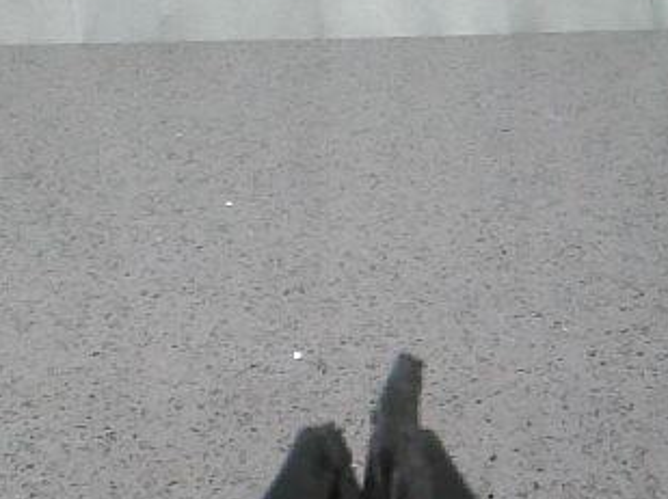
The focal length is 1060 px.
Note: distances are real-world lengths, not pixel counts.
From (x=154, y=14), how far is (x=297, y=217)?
321 millimetres

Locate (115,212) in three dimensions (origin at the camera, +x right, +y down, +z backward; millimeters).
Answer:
(-115, -19, -567)

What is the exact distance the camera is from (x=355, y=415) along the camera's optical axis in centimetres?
40.5

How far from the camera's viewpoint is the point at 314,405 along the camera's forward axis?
41.2 cm

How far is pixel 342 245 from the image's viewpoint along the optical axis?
0.525m

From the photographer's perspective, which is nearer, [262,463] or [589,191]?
[262,463]

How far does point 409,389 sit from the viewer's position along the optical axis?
133 millimetres

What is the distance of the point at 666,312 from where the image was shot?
0.457 metres

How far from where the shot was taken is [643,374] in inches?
16.51

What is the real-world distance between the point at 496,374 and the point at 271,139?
27.1 cm

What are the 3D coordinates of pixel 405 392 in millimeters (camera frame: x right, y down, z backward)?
(9, 18, -132)

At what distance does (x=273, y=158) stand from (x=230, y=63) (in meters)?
0.175

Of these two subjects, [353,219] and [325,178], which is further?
[325,178]

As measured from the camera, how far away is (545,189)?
571mm

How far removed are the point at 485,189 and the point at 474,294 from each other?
0.112 meters

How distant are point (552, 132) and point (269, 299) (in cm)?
24.2

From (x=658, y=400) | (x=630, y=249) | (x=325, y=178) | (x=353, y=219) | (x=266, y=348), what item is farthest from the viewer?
(x=325, y=178)

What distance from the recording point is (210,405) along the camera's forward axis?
0.417 metres

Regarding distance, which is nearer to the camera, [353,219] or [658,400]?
[658,400]

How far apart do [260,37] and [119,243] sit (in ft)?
1.067

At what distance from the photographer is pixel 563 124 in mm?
647

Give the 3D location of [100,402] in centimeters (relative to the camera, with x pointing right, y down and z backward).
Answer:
(-9.2, 6.1, -42.2)

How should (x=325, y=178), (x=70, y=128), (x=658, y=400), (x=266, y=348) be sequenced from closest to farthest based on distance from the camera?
1. (x=658, y=400)
2. (x=266, y=348)
3. (x=325, y=178)
4. (x=70, y=128)
